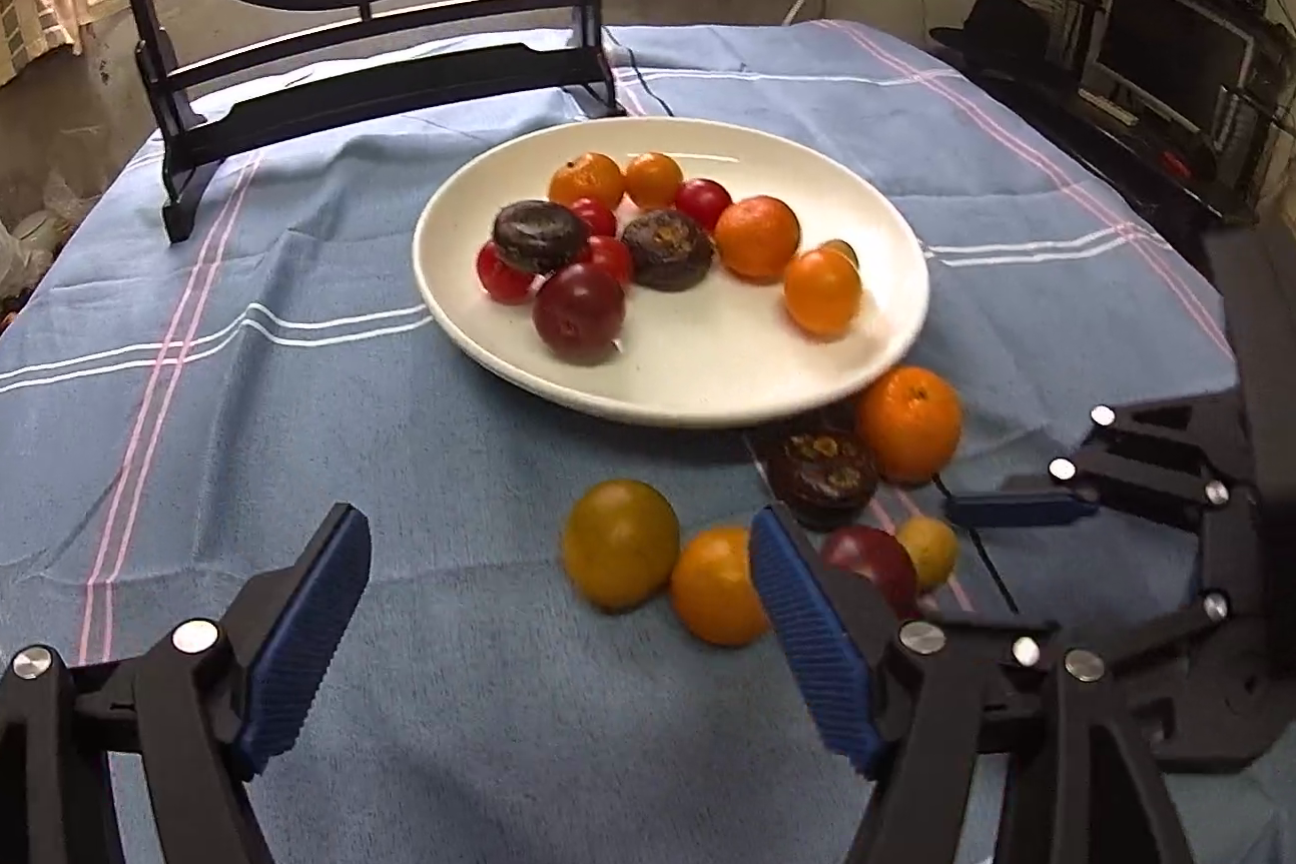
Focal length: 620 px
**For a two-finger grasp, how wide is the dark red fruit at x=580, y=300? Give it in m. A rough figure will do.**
0.04 m.

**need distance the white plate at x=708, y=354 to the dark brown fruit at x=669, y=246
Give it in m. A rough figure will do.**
0.06 m.

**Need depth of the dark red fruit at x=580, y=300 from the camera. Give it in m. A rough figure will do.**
0.25 m.

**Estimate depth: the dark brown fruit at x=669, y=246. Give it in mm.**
286 mm.

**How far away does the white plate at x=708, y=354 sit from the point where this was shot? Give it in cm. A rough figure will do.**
27 cm.

